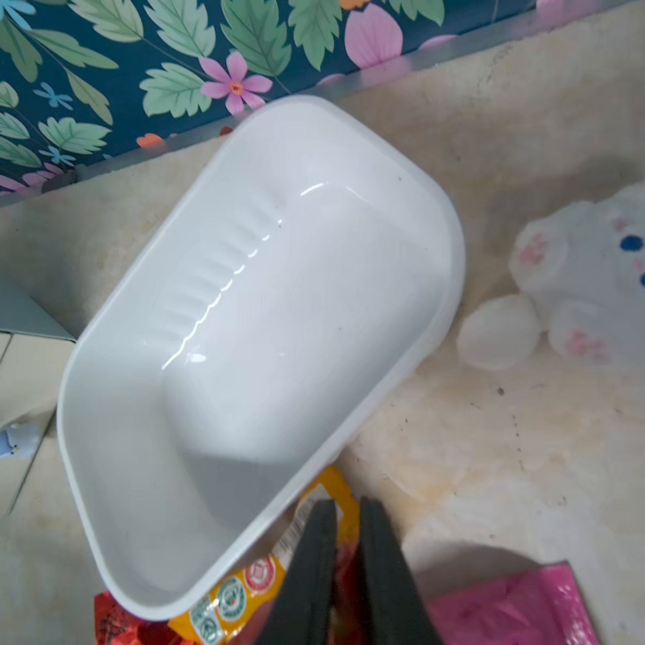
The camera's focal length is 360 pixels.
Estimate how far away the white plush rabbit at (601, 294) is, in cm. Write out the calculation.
Physical size ≈ 6.8 cm
Edges: (573, 202), (624, 365)
Apparent size = √((624 - 573)² + (365 - 202)²) = 171 px
Distance from the camera = focal length × physical size / apparent size = 360 × 6.8 / 171 = 14.3 cm
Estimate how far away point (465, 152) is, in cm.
22.3
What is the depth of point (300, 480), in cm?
15.9
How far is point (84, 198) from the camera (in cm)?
38.4
